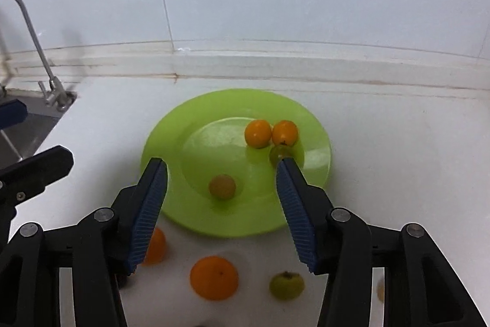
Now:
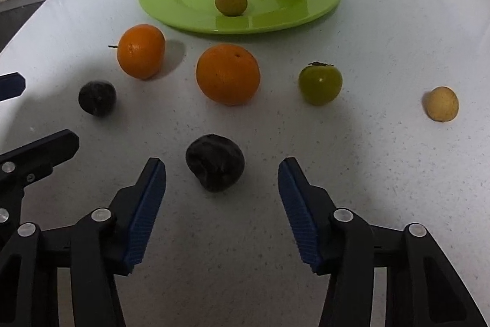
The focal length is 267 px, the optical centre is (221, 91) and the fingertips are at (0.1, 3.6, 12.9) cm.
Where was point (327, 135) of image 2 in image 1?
[292, 317]
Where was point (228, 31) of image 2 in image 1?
[218, 235]
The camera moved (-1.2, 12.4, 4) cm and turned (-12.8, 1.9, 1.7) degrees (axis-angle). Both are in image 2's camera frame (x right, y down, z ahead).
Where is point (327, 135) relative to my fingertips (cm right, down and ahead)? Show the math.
In image 1: (292, 317)
Lens distortion: too large to triangulate
Depth ≈ 15.7 cm
Right of the camera ≈ 6.7 cm
Down from the camera ≈ 2.8 cm
Offset = (right, down, depth) - fingertips = (6.7, 2.8, 15.7) - (0.1, 3.6, 12.9) = (6.6, -0.8, 2.8) cm
Between the fingers? no
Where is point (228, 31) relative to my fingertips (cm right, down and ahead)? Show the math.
In image 1: (218, 235)
Lens distortion: too large to triangulate
Depth ≈ 20.0 cm
Right of the camera = (x - centre x) · depth / focal length = (228 - 221) · 20.0 / 267 = 0.5 cm
Down from the camera = (y - centre y) · depth / focal length = (31 - 91) · 20.0 / 267 = -4.5 cm
Offset = (right, down, depth) - fingertips = (0.5, -4.5, 20.0) - (0.1, 3.6, 12.9) = (0.4, -8.1, 7.1) cm
Between the fingers? no
